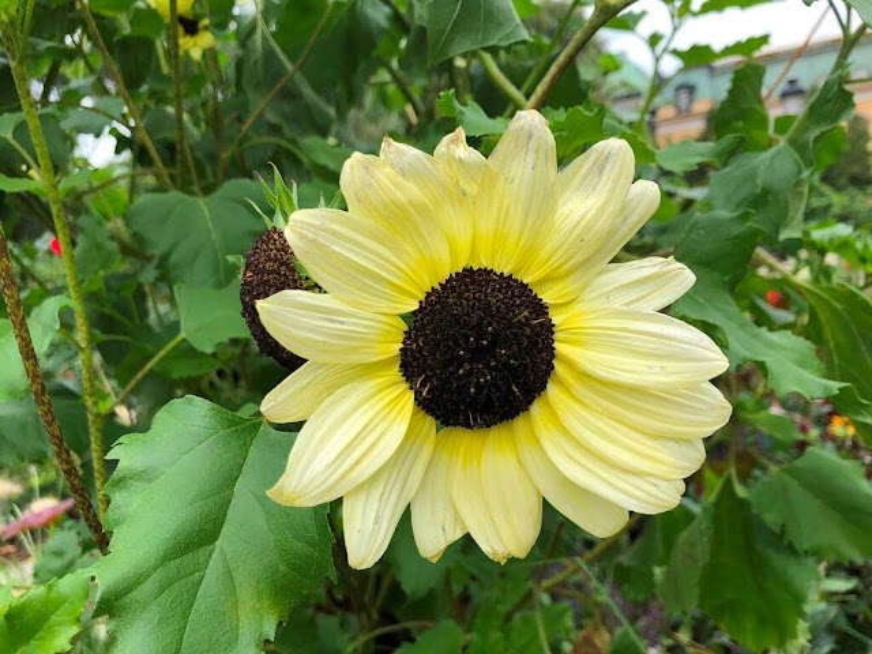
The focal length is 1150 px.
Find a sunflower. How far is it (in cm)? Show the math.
Pixel: (487, 349)
Edges: (270, 333), (724, 357)
Span in the image = √((724 − 270)² + (357 − 333)²) = 455 px
Real span ≈ 13.7 cm
Depth = focal length × real span / span in the image = 1150 × 13.7 / 455 = 34.6 cm
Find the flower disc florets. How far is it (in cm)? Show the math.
Pixel: (478, 349)
Edges: (439, 421), (518, 279)
Span in the image = √((518 − 439)² + (421 − 279)²) = 162 px
Real span ≈ 4.9 cm
Depth = focal length × real span / span in the image = 1150 × 4.9 / 162 = 34.8 cm
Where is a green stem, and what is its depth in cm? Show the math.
Pixel: (147, 369)
Edges: (113, 408), (181, 334)
Span in the image = √((181 − 113)² + (408 − 334)²) = 100 px
Real span ≈ 3.7 cm
Depth = focal length × real span / span in the image = 1150 × 3.7 / 100 = 42.5 cm
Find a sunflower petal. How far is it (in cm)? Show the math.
Pixel: (638, 348)
Edges: (555, 334), (728, 364)
Span in the image = √((728 − 555)² + (364 − 334)²) = 176 px
Real span ≈ 5.2 cm
Depth = focal length × real span / span in the image = 1150 × 5.2 / 176 = 34.0 cm
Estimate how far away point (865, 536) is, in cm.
55.5
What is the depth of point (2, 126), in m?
0.437
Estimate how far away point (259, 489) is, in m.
0.355
